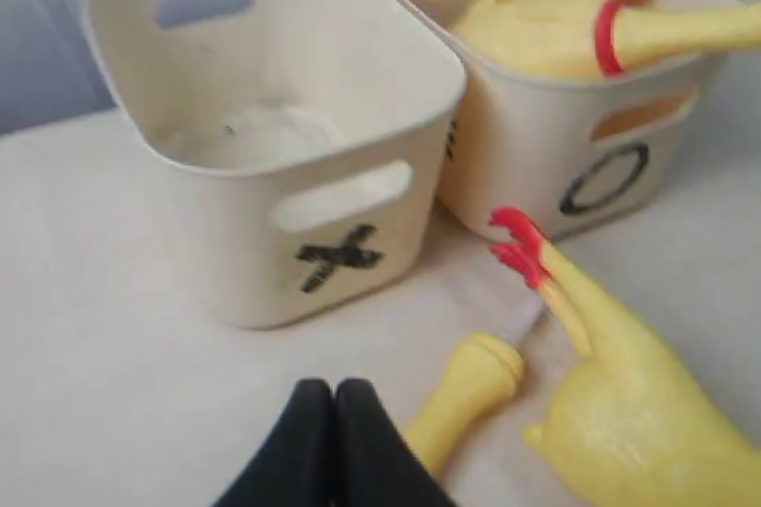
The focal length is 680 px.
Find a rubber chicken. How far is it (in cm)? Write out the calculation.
Location: (636, 438)
Endpoints: (562, 476), (678, 359)
Span in the image = √((678 − 562)² + (476 − 359)²) = 165 px
Physical span ≈ 7.4 cm
Distance from the camera = focal length × physical span / span in the image = 680 × 7.4 / 165 = 30.5 cm
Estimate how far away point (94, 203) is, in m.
0.504
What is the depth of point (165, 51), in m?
0.508
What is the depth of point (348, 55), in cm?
48.4
